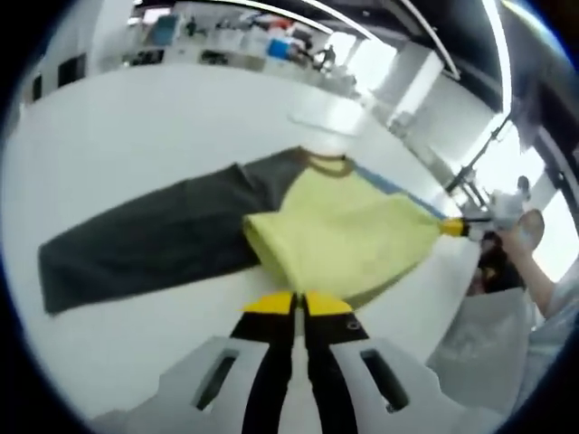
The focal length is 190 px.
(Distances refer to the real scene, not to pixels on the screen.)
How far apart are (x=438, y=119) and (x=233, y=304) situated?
213.24 inches

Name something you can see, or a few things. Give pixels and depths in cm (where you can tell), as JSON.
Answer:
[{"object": "long-sleeved shirt", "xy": [347, 227], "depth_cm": 26.5}, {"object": "large white table", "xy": [137, 127]}, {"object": "olive-brown collar", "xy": [327, 163], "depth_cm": 37.3}]

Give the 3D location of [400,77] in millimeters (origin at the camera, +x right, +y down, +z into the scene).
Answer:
(2388, -3118, 3184)

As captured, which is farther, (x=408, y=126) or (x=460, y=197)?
(x=408, y=126)

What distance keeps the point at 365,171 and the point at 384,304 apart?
31.1cm

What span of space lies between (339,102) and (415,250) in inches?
35.93

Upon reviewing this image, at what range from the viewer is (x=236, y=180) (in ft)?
0.82

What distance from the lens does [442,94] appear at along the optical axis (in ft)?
10.28

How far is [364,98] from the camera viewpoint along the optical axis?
2379 mm

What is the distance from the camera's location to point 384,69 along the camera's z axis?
348.4cm

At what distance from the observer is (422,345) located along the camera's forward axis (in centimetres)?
18.5

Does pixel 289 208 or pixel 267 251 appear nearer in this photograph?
pixel 267 251

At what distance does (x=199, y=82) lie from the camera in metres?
0.46

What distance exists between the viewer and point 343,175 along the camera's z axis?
37.0 centimetres

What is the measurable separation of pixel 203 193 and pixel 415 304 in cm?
34.2

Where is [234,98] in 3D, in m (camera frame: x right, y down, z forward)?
(-0.176, -0.319, 0.454)

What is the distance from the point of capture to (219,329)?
13.5cm

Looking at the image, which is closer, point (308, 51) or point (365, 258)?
point (365, 258)
